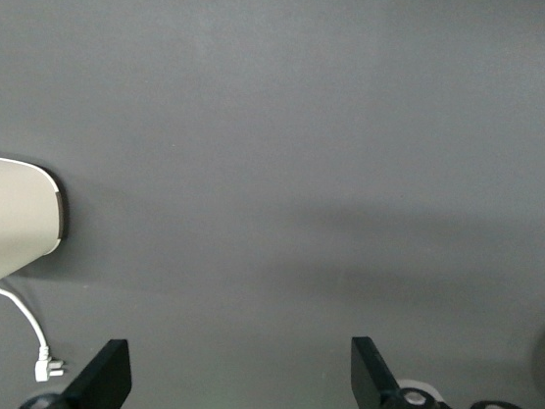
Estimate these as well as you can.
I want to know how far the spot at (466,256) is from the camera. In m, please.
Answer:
0.511 meters
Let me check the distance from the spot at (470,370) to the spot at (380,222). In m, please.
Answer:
0.270 meters
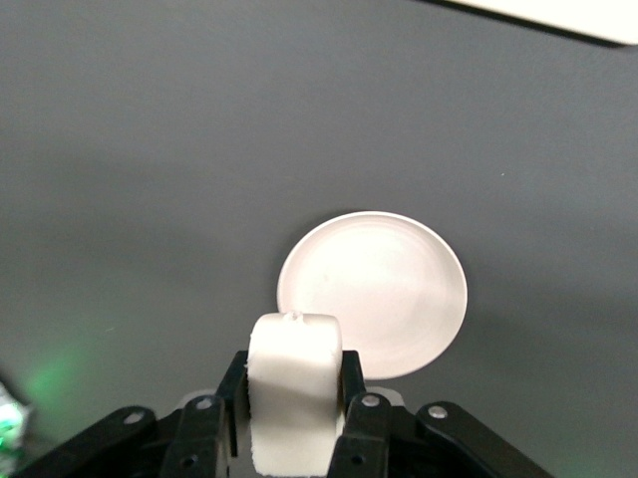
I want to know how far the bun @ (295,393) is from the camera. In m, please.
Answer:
0.139 meters
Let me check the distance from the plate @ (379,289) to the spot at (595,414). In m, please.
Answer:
0.303 meters
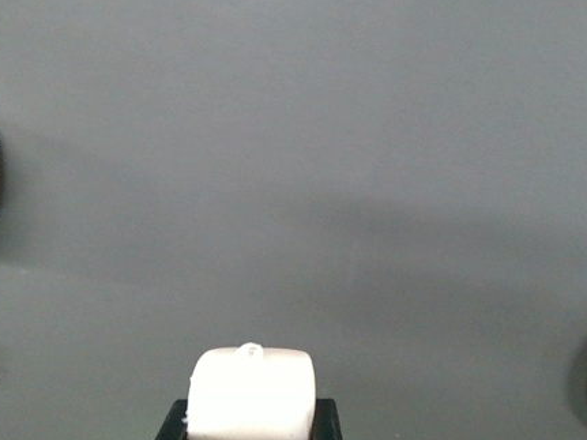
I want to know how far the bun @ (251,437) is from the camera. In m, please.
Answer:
0.131 meters
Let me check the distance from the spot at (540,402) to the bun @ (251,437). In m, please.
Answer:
0.630 meters
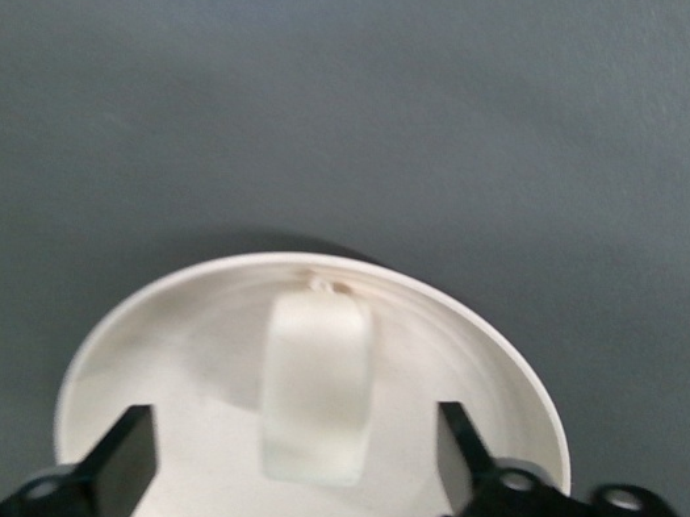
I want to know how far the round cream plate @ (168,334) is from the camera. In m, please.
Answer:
0.202 meters
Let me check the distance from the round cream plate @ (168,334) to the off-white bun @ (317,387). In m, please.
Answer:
0.065 meters
